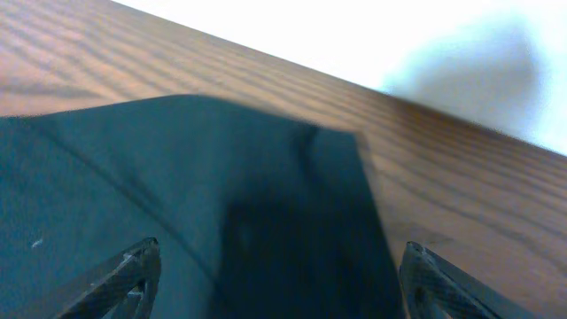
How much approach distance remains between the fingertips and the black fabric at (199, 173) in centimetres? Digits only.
6.0
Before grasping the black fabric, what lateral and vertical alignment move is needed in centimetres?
4.2 left; 0.2 up
